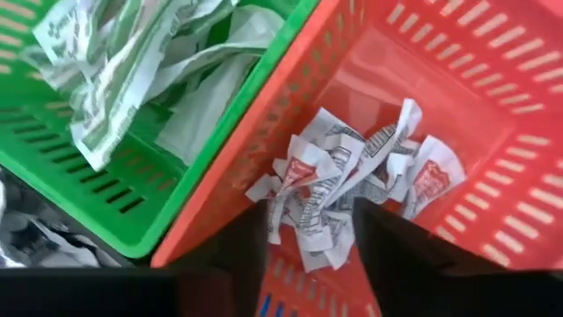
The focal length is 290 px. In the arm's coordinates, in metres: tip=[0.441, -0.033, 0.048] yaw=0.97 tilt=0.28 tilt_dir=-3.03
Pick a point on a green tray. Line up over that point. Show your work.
Green tray: at (106, 176)
Going straight down, the gripper lands at: (314, 193)
Gap right in the picture: about -0.093 m
Gap up in the picture: about 0.008 m
Picture right, in the arm's axes = (cos(yaw), sin(yaw)) = (cos(0.97), sin(0.97)) = (0.565, 0.825)
Picture up, in the arm's axes = (-sin(yaw), cos(yaw)) = (-0.825, 0.565)
Move = gap right * picture right + gap up * picture up = -0.093 * (0.565, 0.825) + 0.008 * (-0.825, 0.565) = (-0.059, -0.072) m
Target = tip + move = (0.441, -0.033) + (-0.059, -0.072) = (0.382, -0.105) m
Length of the move = sqrt((-0.059)^2 + (-0.072)^2) = 0.093 m
Lined up before moving (within 0.02 m)? 0.093 >= 0.02, so no
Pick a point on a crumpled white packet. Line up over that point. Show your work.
Crumpled white packet: at (307, 216)
Going straight down, the gripper lands at: (314, 193)
Gap right in the picture: about -0.003 m
Gap up in the picture: about -0.011 m
Picture right, in the arm's axes = (cos(yaw), sin(yaw)) = (cos(0.97), sin(0.97)) = (0.565, 0.825)
Picture up, in the arm's axes = (-sin(yaw), cos(yaw)) = (-0.825, 0.565)
Move = gap right * picture right + gap up * picture up = -0.003 * (0.565, 0.825) + (-0.011) * (-0.825, 0.565) = (0.007, -0.009) m
Target = tip + move = (0.441, -0.033) + (0.007, -0.009) = (0.448, -0.042) m
Length of the move = sqrt(0.007^2 + (-0.009)^2) = 0.011 m
Lined up before moving (within 0.02 m)? 0.011 < 0.02, so yes
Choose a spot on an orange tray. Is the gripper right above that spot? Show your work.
Orange tray: at (493, 105)
Going straight down, the gripper lands at: (314, 193)
Gap right in the picture: about 0.082 m
Gap up in the picture: about 0.040 m
Picture right, in the arm's axes = (cos(yaw), sin(yaw)) = (cos(0.97), sin(0.97)) = (0.565, 0.825)
Picture up, in the arm's axes = (-sin(yaw), cos(yaw)) = (-0.825, 0.565)
Move = gap right * picture right + gap up * picture up = 0.082 * (0.565, 0.825) + 0.040 * (-0.825, 0.565) = (0.013, 0.090) m
Target = tip + move = (0.441, -0.033) + (0.013, 0.090) = (0.454, 0.057) m
Length of the move = sqrt(0.013^2 + 0.090^2) = 0.091 m
Lined up (within 0.02 m)? 0.091 >= 0.02, so no
